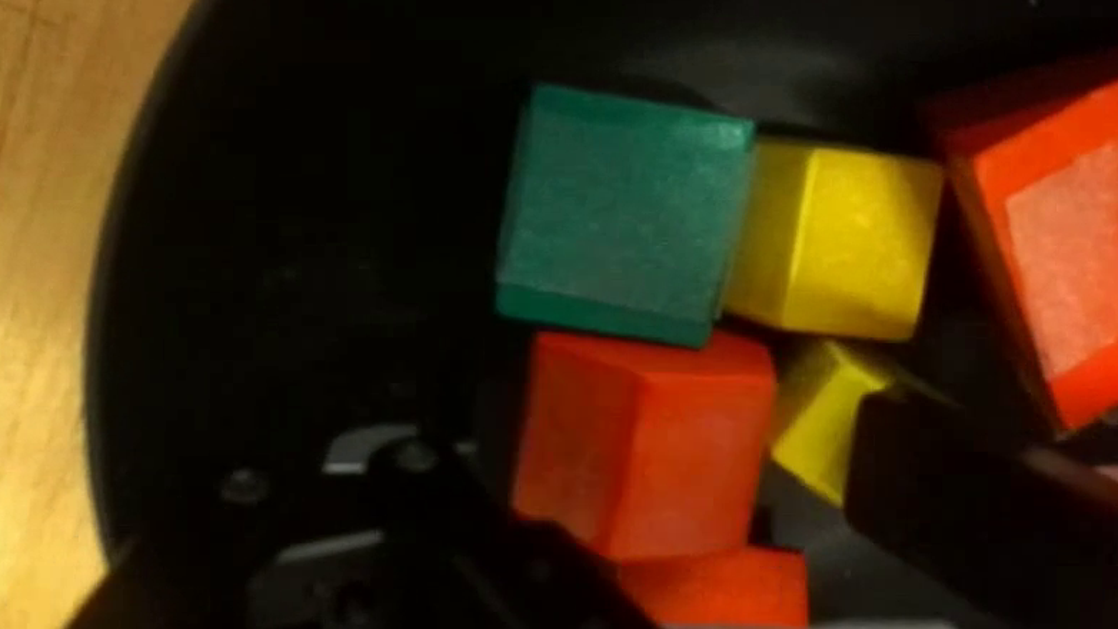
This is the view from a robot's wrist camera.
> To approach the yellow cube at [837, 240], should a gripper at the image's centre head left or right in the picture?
right
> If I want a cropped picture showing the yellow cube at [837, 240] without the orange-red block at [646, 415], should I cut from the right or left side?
left
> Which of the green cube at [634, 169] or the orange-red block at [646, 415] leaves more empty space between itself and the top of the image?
the orange-red block
